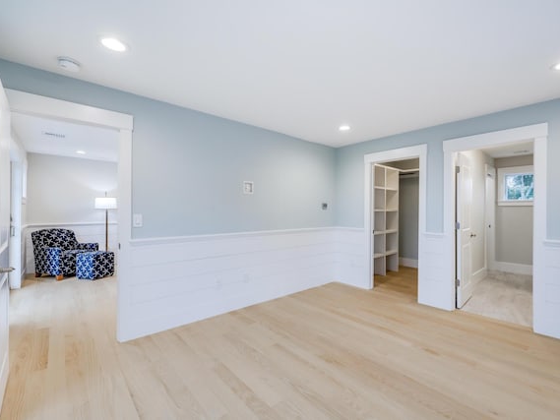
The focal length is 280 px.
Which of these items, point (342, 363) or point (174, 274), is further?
point (174, 274)

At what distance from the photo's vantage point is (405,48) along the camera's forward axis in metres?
1.93

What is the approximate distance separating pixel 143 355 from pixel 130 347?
233 mm

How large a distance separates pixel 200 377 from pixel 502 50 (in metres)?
3.31

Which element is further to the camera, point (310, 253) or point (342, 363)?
point (310, 253)

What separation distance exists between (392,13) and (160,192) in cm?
258

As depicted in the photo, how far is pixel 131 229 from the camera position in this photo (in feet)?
9.27

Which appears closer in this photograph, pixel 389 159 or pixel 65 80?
pixel 65 80

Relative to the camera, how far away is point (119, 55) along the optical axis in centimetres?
215

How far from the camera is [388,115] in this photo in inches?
129

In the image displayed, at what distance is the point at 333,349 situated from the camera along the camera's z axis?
101 inches

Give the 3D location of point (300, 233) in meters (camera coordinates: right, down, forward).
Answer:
(0.34, 0.38, 4.39)

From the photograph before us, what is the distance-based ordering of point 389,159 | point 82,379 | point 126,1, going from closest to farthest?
point 126,1 < point 82,379 < point 389,159

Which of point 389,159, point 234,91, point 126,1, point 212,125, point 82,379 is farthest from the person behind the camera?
point 389,159

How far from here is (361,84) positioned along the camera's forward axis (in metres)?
2.50

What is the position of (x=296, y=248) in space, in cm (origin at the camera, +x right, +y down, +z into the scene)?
(27, 60, 434)

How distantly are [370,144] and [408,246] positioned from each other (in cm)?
296

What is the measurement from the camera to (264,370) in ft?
7.40

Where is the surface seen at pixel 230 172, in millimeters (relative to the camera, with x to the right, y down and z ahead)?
(-619, -475, 3571)

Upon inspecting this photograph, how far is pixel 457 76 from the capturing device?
7.54ft

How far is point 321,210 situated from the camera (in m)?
4.73

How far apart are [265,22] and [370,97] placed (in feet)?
4.86

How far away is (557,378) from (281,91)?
333 centimetres
